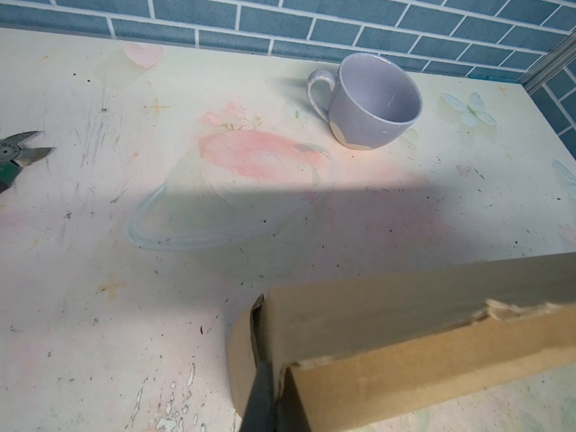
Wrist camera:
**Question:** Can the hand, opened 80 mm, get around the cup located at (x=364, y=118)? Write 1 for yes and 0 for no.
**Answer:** 0

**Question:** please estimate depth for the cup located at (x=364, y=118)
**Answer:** 0.313 m from the camera.

